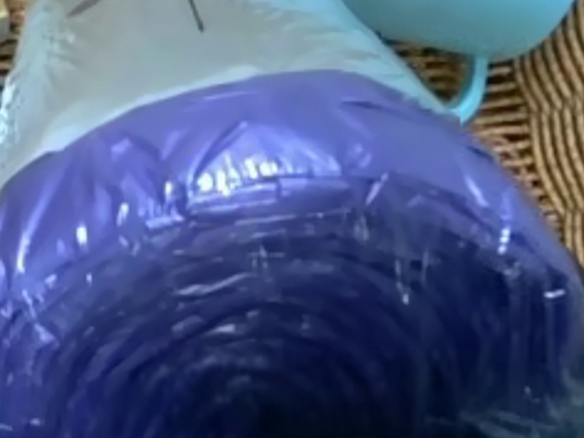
> Let me check the distance from the spot at pixel [530, 70] to the spot at pixel [459, 53]. [cm] Answer in a sentence.
Going straight from the spot at pixel [530, 70] to the spot at pixel [459, 53] covers 3cm.
> Is the spot at pixel [402, 13] nearer to the point the photo was taken from than the spot at pixel [535, 115]?
yes
> Which lies at a shorter distance from the camera: the spot at pixel [322, 382] or the spot at pixel [582, 73]? Answer in a sentence.
Between the spot at pixel [322, 382] and the spot at pixel [582, 73], the one closer to the camera is the spot at pixel [322, 382].
> I'd like the distance from the camera to the spot at pixel [508, 75]. [cm] Answer in a sentence.
The distance from the camera to the spot at pixel [508, 75] is 28cm.
